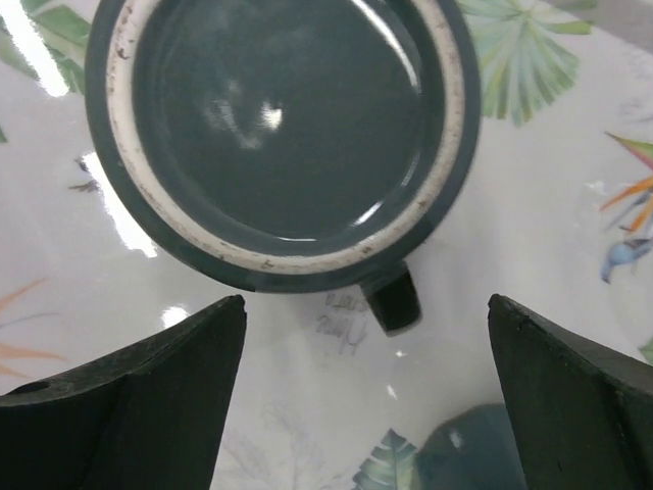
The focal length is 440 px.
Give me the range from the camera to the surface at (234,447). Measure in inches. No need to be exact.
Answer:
8 inches.
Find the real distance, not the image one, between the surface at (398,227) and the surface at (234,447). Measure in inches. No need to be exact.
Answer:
6 inches.
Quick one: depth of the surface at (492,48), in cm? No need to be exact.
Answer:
17 centimetres.
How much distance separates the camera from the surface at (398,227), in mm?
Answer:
96 millimetres.
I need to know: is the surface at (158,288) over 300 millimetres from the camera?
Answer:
No.
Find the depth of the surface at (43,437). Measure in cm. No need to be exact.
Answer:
7 centimetres.
